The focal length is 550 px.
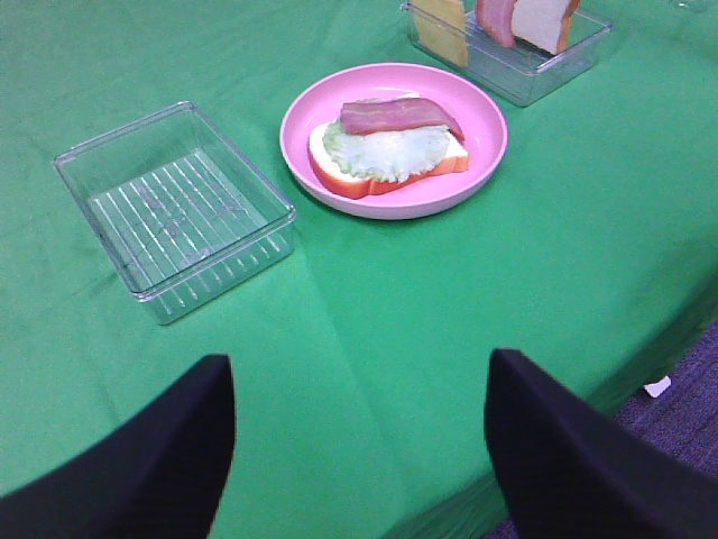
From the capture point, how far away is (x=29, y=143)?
574 mm

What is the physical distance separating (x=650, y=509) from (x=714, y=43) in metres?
0.742

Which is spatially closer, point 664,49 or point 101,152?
point 101,152

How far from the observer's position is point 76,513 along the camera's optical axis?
0.064 m

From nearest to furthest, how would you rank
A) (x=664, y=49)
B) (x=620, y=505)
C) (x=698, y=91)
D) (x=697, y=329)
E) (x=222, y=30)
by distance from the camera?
(x=620, y=505) < (x=697, y=329) < (x=698, y=91) < (x=664, y=49) < (x=222, y=30)

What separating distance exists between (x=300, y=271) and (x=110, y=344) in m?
0.150

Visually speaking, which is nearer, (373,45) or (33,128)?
(33,128)

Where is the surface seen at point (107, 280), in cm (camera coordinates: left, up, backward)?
(20.3, -2.9, -45.3)

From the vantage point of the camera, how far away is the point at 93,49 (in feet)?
2.267

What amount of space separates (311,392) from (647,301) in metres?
0.260

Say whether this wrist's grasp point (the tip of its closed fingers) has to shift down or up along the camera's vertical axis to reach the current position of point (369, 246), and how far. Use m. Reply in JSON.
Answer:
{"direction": "up", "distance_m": 0.030}

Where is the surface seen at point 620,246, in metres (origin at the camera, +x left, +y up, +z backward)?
(-0.216, -0.001, -0.456)

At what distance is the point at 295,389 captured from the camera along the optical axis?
1.259 feet

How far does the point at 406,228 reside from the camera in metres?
0.476

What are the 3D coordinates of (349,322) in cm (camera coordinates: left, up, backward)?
(0.5, -5.9, -41.7)

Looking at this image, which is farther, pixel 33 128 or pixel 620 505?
pixel 33 128

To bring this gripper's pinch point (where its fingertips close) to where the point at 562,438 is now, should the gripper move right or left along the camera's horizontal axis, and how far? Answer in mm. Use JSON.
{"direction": "right", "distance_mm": 31}

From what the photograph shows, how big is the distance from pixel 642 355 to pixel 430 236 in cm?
18.1

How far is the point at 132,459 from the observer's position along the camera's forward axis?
0.253 feet

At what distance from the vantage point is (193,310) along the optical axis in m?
0.430

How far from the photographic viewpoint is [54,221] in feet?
1.634

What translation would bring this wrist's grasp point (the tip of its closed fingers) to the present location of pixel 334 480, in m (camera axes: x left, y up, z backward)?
(0.013, -0.113, -0.223)

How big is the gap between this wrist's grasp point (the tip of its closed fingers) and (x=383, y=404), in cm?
26.5

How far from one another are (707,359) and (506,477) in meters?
1.265

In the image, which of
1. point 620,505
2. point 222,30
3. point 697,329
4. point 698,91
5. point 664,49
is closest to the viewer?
point 620,505

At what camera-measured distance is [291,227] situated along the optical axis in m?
0.437

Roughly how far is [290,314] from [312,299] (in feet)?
0.072
